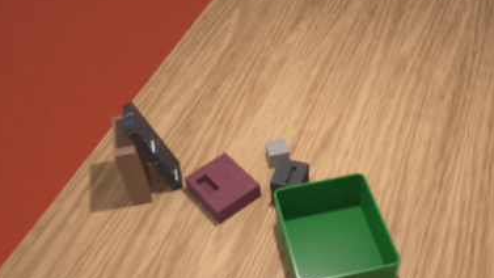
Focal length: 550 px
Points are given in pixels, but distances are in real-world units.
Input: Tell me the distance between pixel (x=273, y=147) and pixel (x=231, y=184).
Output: 122 mm
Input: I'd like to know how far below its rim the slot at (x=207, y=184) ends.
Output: 18 mm
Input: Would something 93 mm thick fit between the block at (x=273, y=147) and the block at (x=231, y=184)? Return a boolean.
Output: False
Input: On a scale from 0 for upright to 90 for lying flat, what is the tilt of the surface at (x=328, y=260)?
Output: 90 degrees
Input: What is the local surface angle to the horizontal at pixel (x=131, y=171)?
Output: 90 degrees
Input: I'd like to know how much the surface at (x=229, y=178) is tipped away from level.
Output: 0 degrees
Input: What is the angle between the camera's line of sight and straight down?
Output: 44 degrees
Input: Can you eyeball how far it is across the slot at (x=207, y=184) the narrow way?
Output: 25 mm
